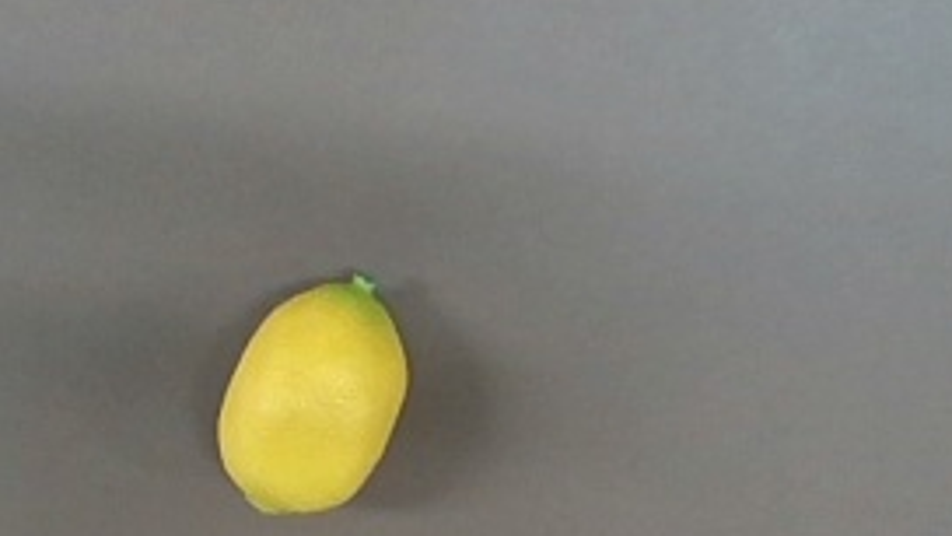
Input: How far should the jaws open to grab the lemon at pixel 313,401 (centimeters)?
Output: About 5.9 centimeters
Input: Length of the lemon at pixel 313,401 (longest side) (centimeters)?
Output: About 9.1 centimeters
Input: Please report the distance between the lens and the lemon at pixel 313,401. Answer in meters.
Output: About 0.471 meters
